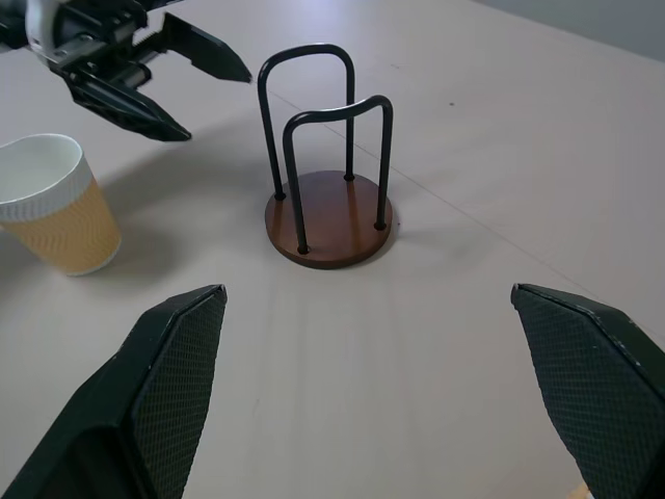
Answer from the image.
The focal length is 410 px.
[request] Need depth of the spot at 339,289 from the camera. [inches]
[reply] The spot at 339,289 sits about 11.7 in away.
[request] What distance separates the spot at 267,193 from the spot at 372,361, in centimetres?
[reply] Somewhere around 17.9 cm.
